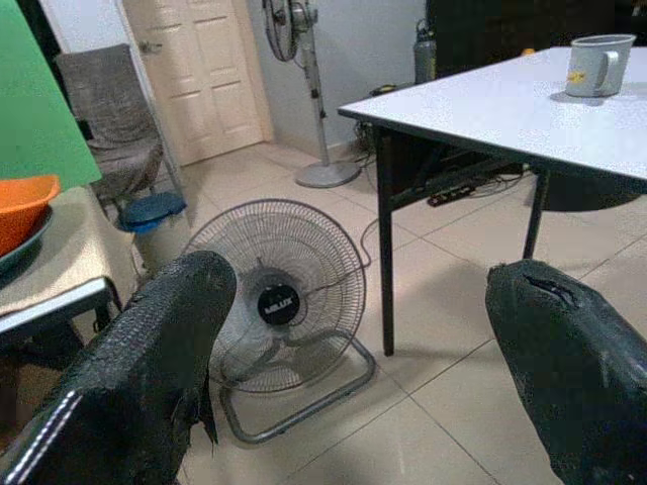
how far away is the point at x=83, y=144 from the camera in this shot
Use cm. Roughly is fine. 62 cm
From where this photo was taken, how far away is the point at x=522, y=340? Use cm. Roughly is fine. 8 cm
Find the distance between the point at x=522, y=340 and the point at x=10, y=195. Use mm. 563 mm
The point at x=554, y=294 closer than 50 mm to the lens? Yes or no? no
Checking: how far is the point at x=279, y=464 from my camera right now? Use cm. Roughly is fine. 92 cm
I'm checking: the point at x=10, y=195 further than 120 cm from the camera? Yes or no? no
